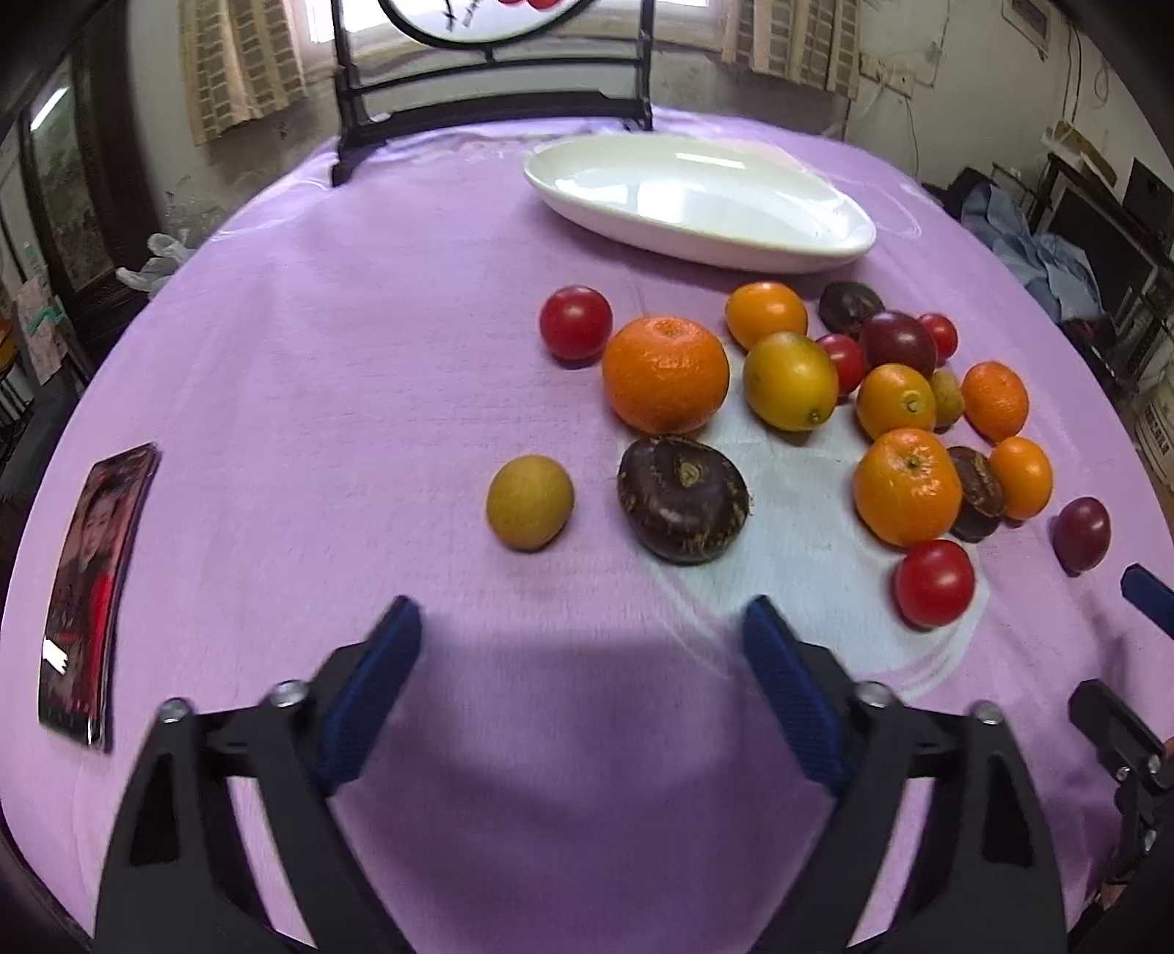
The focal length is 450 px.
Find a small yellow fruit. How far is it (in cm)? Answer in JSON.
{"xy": [529, 501], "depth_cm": 12.6}
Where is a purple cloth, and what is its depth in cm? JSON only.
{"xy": [330, 352], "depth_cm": 19.0}
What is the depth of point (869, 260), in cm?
26.3
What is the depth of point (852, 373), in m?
0.165
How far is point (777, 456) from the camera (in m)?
0.160
